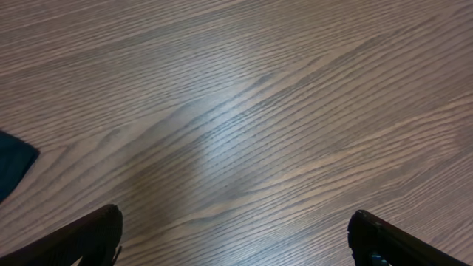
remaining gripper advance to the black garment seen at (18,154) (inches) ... 5.4
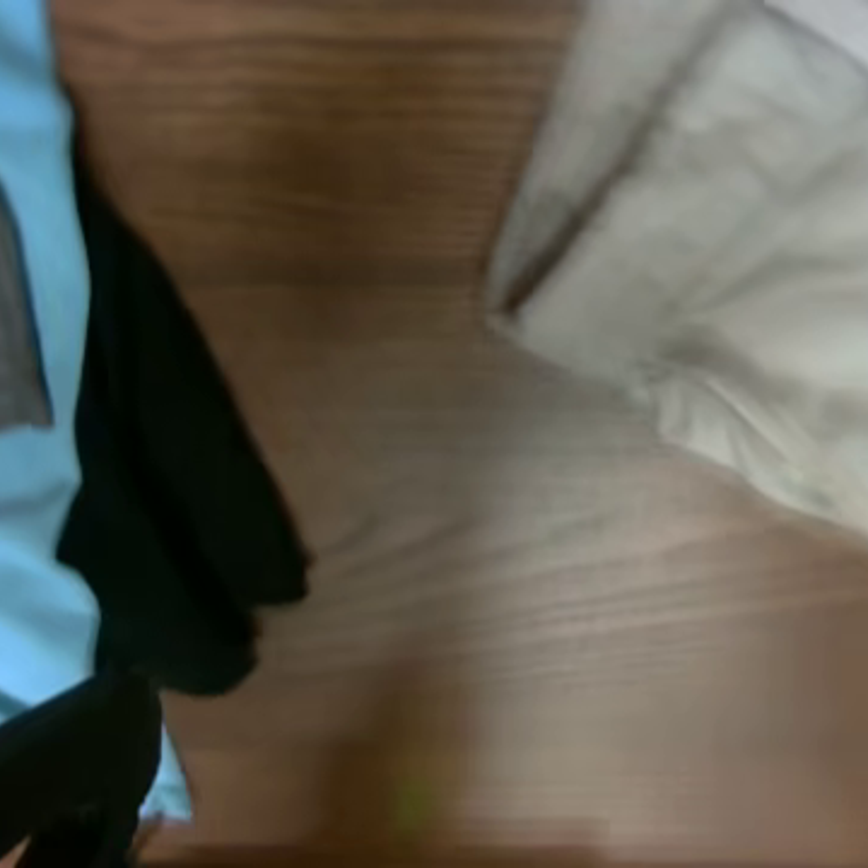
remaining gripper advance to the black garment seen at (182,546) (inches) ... 5.6
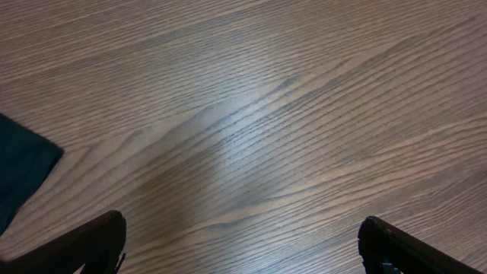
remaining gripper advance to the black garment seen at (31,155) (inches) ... 5.7
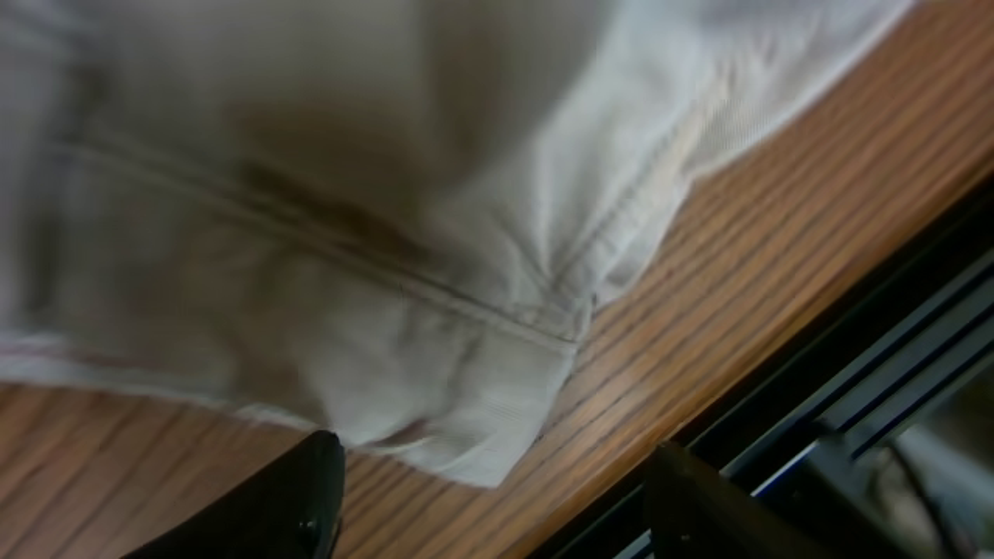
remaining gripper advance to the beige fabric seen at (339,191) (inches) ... 0.9
